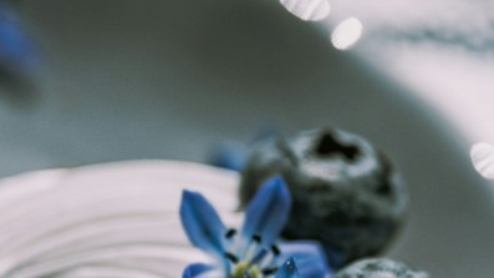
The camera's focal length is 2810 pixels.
Which of pixel (62, 99) or the blueberry at (331, 190) is the shorter distance from the camera?
Should be the blueberry at (331, 190).
What's the distance to pixel (299, 104) from the camera position, in inches?
Roughly 13.1in from the viewpoint.
Depth estimate for pixel (188, 30), please. Answer in inches.
Maybe 13.4in.
How far does the camera sit from pixel (25, 231), in inches?
I'd estimate 11.7in.
Work out how far the blueberry at (331, 190) is from pixel (25, 231). Answer in inches.
They're about 1.3in apart.
